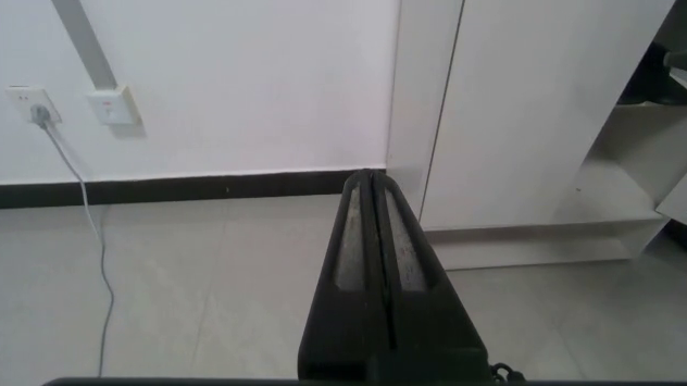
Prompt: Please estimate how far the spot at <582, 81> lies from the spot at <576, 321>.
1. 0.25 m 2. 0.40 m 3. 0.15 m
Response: 2

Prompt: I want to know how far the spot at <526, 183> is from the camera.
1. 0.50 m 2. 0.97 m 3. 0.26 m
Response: 1

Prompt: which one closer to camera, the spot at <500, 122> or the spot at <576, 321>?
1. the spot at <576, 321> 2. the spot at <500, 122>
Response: 2

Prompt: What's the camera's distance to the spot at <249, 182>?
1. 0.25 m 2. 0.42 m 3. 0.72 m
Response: 3

